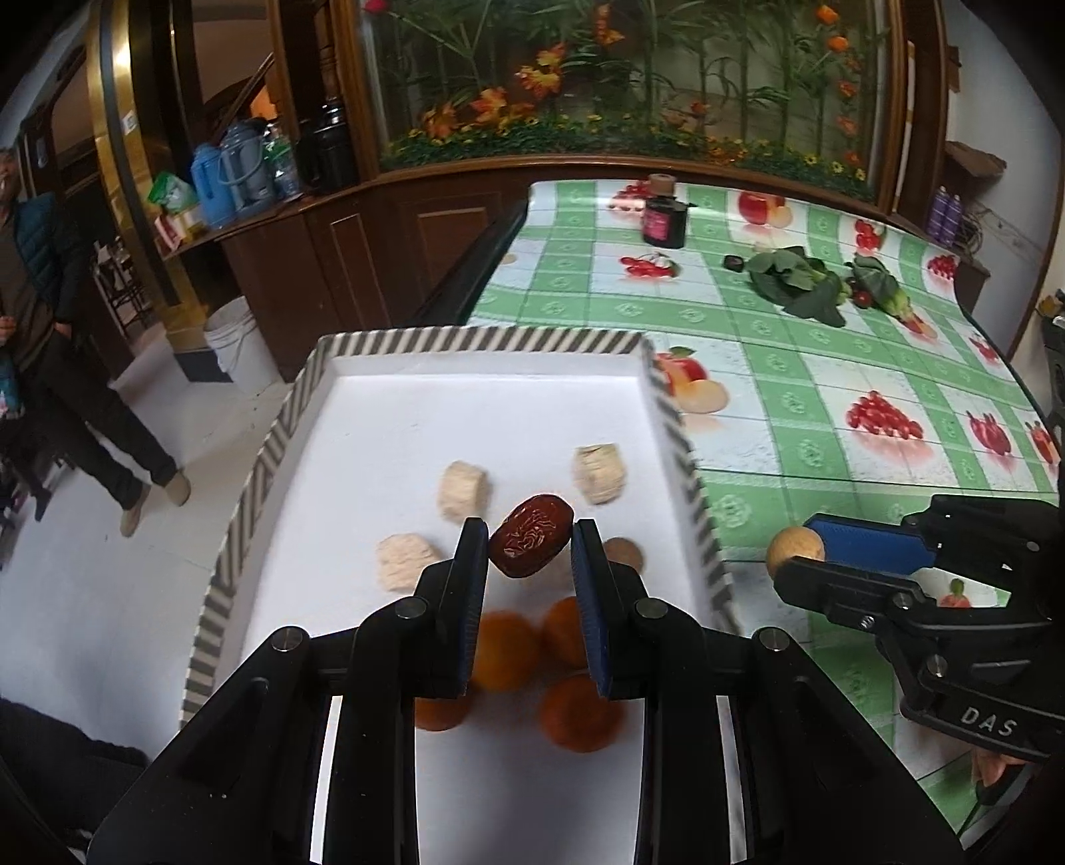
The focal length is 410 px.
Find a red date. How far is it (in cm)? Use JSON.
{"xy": [538, 527], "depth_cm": 11.6}
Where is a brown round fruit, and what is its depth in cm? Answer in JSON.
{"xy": [582, 722], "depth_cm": 11.9}
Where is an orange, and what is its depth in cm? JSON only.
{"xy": [564, 638], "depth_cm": 14.2}
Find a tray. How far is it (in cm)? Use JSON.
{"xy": [379, 410], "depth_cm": 25.4}
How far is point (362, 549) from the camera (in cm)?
18.9
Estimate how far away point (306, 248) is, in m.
1.10
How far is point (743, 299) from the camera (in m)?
0.36
